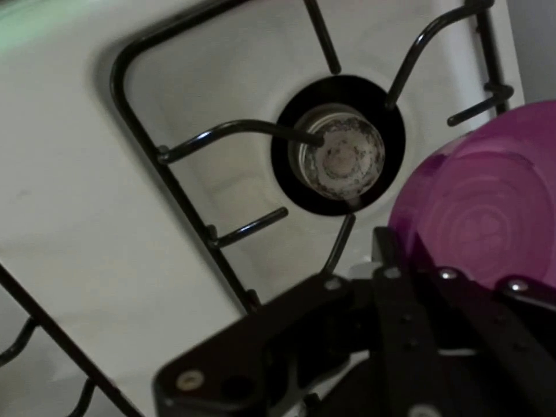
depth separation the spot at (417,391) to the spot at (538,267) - 12.3 cm
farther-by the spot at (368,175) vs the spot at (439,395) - 23.5 cm
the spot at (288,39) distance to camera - 26.5 cm
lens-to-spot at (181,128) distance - 26.7 cm
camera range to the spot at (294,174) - 30.6 cm
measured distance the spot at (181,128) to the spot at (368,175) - 13.3 cm
